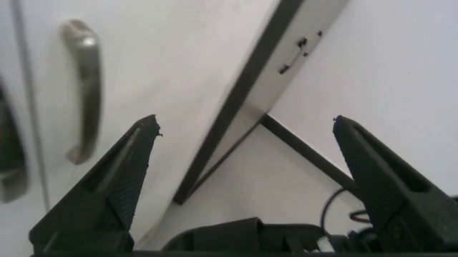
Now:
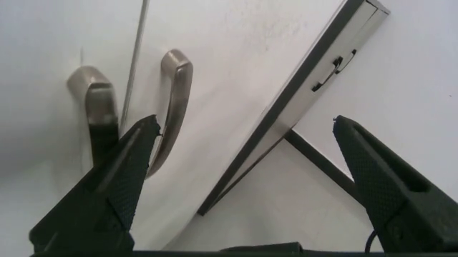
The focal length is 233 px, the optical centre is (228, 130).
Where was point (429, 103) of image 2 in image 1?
[392, 80]
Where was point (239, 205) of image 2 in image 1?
[218, 192]
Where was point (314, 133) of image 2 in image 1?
[289, 117]
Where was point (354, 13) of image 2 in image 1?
out of view
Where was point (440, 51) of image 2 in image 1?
[400, 30]
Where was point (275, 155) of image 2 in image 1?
[253, 141]
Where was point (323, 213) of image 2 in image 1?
[301, 193]
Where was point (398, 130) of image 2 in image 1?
[367, 109]
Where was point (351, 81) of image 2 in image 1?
[320, 63]
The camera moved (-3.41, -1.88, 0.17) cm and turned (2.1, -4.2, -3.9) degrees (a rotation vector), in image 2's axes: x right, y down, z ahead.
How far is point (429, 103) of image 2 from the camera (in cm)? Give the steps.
Same point in image 1: (392, 80)
Lens distortion: small
Corrected for the turn = (392, 80) rotated by (-2.1, 4.2, 3.9) degrees = (421, 99)
Disparity in x = 421 - 429 = -8 px, too small to triangulate
Estimated depth ≈ 99.1 cm
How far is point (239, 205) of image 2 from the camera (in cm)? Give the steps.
Same point in image 1: (218, 192)
Lens distortion: small
Corrected for the turn = (218, 192) rotated by (-2.1, 4.2, 3.9) degrees = (231, 201)
Disparity in x = 231 - 239 = -8 px, too small to triangulate
Estimated depth ≈ 95.8 cm
